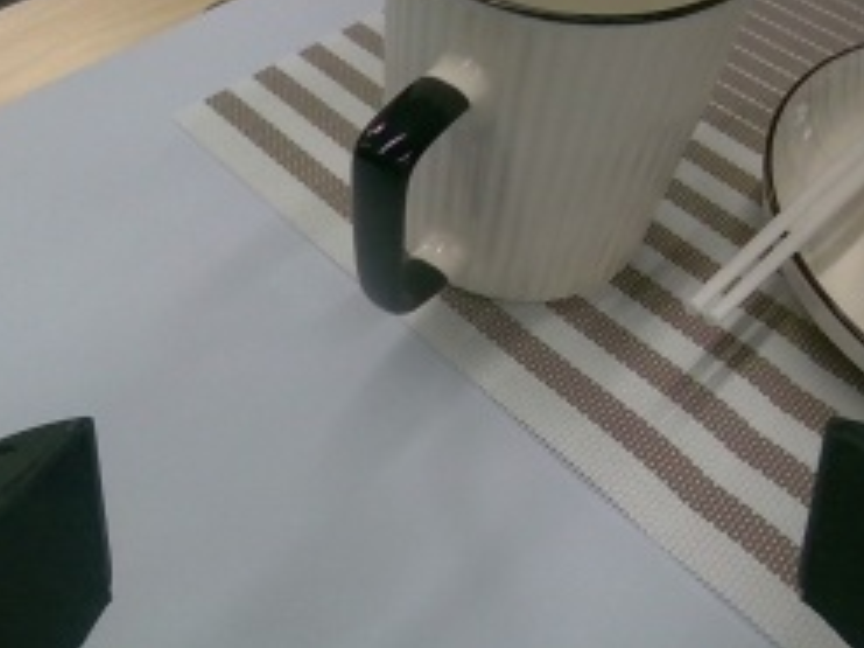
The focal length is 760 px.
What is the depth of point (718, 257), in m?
0.251
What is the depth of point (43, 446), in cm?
8.2
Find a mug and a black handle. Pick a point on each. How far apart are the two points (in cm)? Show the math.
Mug: at (550, 75), depth: about 16.3 cm
Black handle: at (400, 281), depth: about 18.7 cm
Offset across the image: about 5.2 cm
Depth offset = 18.7 - 16.3 = 2.4 cm
Straight-line distance = sqrt(offset across the image^2 + depth offset^2) = sqrt(5.2^2 + 2.4^2) = 5.7 cm
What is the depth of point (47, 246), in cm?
25.0
